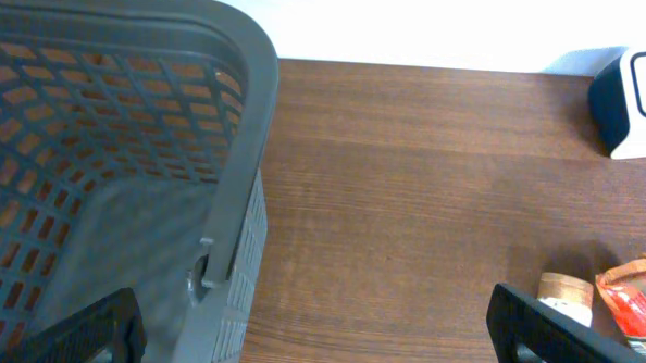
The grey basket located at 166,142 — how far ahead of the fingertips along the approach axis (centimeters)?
About 29.2 cm along the axis.
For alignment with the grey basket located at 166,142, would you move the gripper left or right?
Left, I think.
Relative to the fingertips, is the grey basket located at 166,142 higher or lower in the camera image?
In the camera image, the grey basket located at 166,142 appears higher than the fingertips.
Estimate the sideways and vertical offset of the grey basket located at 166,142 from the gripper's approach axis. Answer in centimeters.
Shift 16.3 cm left and 5.9 cm down.
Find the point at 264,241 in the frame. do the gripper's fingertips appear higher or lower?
In the frame, the gripper's fingertips appear lower than the point at 264,241.
